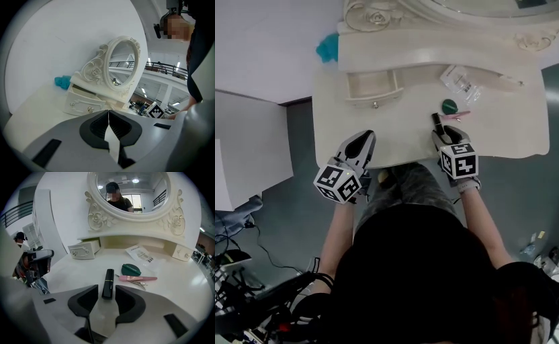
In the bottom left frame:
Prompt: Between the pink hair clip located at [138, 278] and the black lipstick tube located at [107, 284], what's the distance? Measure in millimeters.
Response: 80 millimeters

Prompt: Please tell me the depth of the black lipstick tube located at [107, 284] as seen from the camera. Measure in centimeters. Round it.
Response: 11 centimeters

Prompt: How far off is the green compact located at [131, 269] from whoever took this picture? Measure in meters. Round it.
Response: 0.14 meters

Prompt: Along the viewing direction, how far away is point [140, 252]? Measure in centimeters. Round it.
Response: 20 centimeters

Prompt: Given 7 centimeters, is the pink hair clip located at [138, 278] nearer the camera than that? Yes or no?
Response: no

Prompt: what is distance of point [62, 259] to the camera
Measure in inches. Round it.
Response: 12 inches

